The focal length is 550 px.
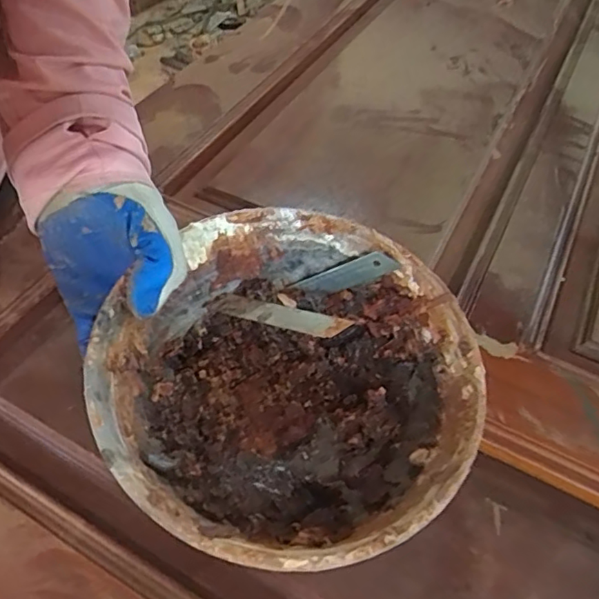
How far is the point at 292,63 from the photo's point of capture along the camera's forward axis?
657 millimetres

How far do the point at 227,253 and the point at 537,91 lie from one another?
486 mm

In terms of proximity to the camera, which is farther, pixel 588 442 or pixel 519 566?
pixel 588 442

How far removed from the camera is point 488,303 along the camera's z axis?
42.2 cm

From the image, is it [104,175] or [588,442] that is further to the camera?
[588,442]

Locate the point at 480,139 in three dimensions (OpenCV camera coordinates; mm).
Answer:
(190, -168, 573)

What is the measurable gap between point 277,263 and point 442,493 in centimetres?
19.0

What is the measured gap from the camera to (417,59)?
0.679m

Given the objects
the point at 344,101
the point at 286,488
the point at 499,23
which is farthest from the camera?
the point at 499,23

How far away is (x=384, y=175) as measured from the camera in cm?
53.2

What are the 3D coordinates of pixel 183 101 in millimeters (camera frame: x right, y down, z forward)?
(-125, -214, 587)

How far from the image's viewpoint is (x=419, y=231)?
48.4 cm

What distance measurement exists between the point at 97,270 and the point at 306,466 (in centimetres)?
17.5

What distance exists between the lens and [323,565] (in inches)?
9.49

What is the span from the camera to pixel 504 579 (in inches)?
12.15

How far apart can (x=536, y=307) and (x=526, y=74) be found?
0.381m

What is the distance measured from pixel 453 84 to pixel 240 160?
283mm

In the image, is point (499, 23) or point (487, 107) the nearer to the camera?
point (487, 107)

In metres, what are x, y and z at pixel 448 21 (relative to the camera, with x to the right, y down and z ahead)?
(0.200, -0.373, 0.727)

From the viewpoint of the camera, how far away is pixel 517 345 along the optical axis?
0.400 m

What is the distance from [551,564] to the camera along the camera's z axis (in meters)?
0.316

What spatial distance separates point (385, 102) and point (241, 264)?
32.8cm

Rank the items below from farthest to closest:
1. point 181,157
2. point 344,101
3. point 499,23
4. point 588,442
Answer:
point 499,23
point 344,101
point 181,157
point 588,442
